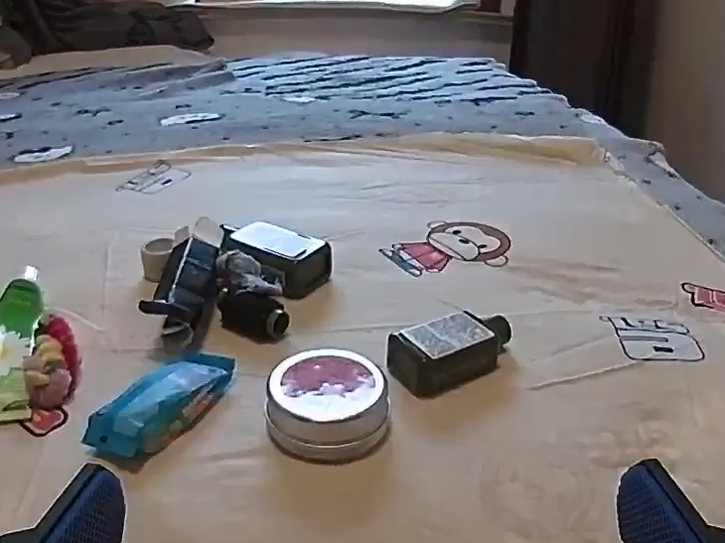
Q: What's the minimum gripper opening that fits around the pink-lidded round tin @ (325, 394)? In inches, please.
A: It measures about 2.5 inches.
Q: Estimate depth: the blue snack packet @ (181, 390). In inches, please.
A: 13.0 inches, roughly.
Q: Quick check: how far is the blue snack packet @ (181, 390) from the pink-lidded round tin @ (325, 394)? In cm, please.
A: Close to 8.3 centimetres.
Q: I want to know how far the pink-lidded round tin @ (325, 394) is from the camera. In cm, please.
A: 32.2 centimetres.
